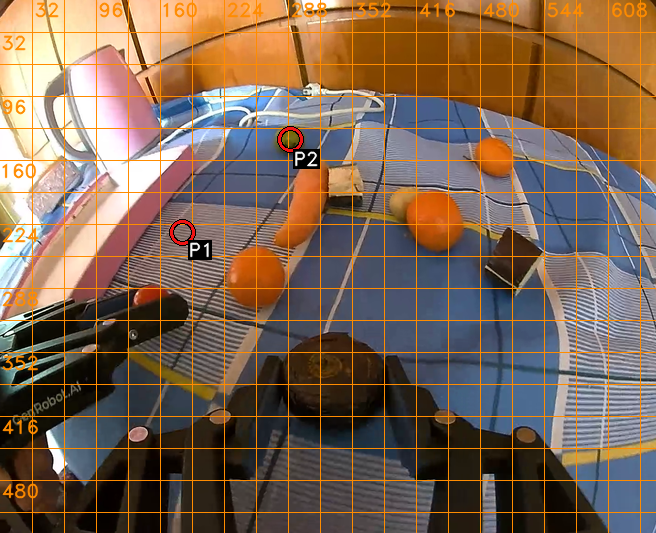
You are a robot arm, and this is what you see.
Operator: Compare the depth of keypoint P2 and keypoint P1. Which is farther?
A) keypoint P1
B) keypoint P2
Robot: B)
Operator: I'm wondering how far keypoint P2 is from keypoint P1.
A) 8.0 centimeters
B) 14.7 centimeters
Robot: B)
